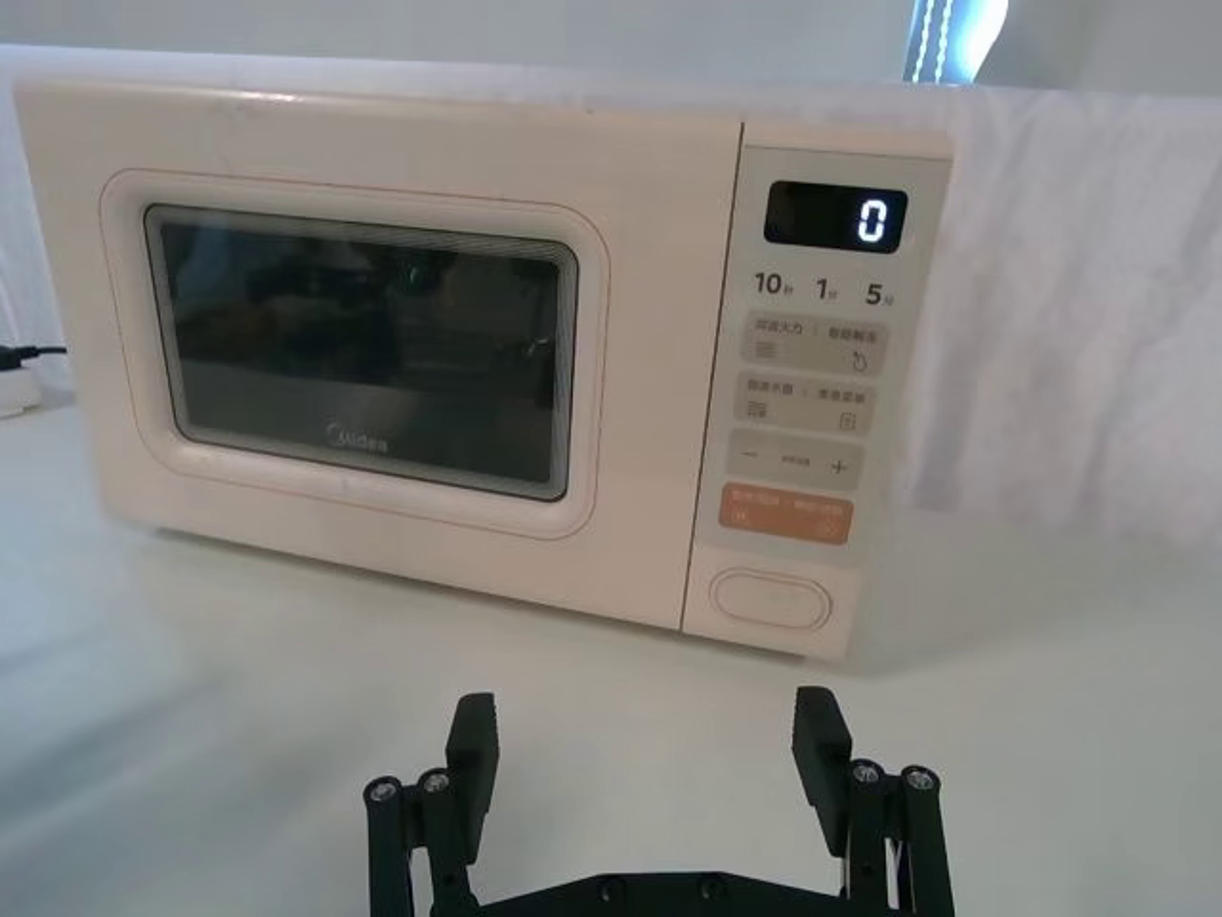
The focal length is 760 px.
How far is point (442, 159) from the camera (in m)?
0.320
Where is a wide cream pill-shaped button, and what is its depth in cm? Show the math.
Location: (774, 598)
Endpoints: (710, 590), (831, 608)
Size in pixels = √((831 - 710)² + (608 - 590)²) = 122 px
True size ≈ 5.7 cm
Distance = focal length × true size / size in pixels = 760 × 5.7 / 122 = 35.5 cm
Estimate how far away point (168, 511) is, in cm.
43.1
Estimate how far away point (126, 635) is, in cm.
36.4
